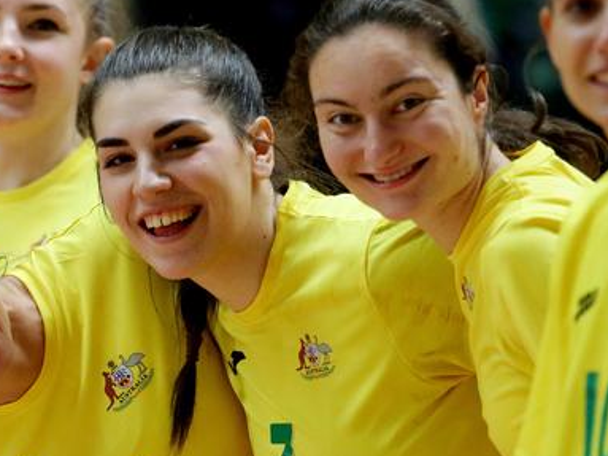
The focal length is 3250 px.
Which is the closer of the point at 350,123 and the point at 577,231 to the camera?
the point at 577,231

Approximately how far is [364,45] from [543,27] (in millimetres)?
1035

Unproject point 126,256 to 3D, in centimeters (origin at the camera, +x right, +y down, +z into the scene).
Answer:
(-33, 5, 599)

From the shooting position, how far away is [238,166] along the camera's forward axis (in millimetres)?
5531

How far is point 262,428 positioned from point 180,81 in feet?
2.05

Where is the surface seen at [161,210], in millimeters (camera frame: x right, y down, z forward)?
(-236, -29, 5366)

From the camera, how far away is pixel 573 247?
408cm

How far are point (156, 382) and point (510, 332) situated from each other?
4.54 feet

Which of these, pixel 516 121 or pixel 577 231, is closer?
pixel 577 231

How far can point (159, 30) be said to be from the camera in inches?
227

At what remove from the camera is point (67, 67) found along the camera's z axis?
22.5 feet

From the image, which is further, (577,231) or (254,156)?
(254,156)

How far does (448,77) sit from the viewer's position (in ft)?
16.5

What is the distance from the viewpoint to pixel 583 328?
3.93m

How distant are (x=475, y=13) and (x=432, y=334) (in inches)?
144

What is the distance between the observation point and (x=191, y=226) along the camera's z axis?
17.7 feet

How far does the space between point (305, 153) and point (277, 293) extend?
49 centimetres

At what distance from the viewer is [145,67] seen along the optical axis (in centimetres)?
556

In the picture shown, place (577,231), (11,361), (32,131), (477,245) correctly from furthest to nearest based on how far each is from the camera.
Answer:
(32,131)
(11,361)
(477,245)
(577,231)

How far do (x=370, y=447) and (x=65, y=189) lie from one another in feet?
5.41

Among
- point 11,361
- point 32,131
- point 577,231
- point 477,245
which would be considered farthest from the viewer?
point 32,131

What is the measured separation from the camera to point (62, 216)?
6.72 metres

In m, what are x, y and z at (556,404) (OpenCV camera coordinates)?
(0.31, 0.22, 4.01)
